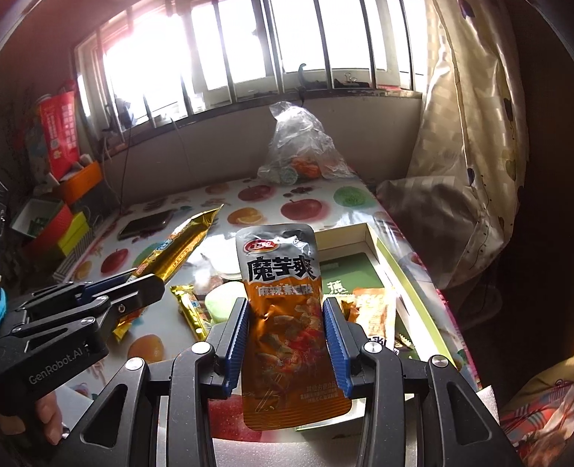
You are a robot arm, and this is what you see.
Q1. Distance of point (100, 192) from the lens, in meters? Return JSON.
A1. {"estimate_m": 0.620}

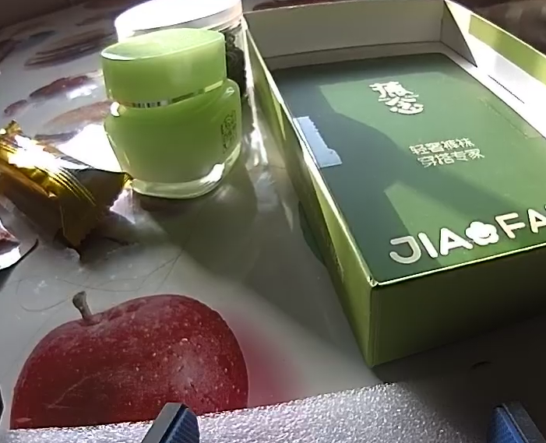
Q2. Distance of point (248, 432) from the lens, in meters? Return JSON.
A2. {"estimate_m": 0.120}

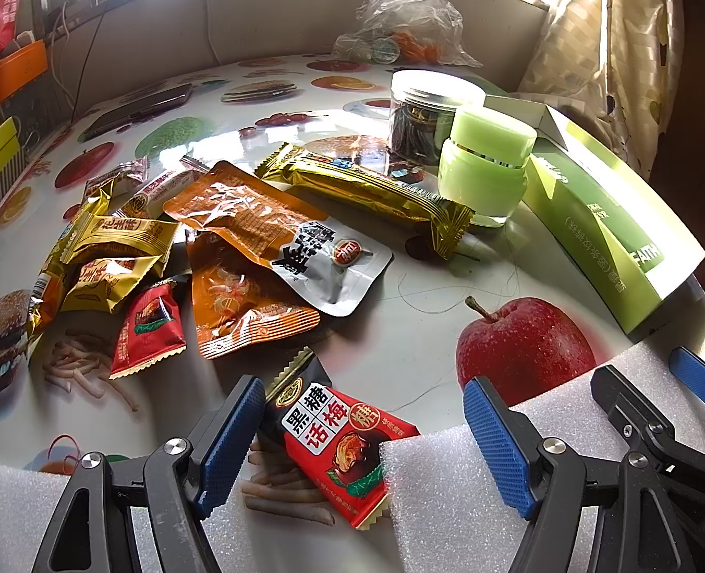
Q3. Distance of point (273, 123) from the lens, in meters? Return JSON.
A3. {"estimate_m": 0.263}

